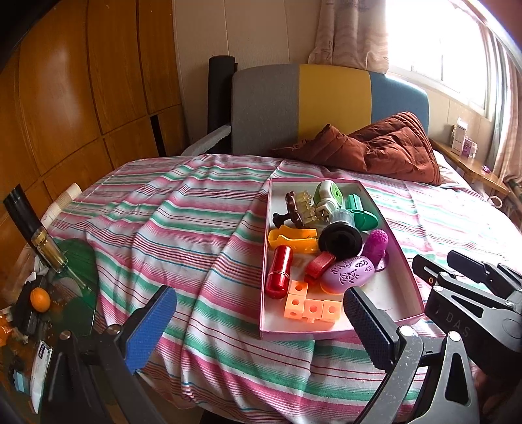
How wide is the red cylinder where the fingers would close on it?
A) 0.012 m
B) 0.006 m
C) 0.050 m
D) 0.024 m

D)

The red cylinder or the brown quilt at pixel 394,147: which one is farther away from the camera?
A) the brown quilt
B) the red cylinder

A)

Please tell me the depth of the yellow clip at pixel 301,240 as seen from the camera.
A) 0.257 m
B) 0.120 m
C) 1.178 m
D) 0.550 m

A)

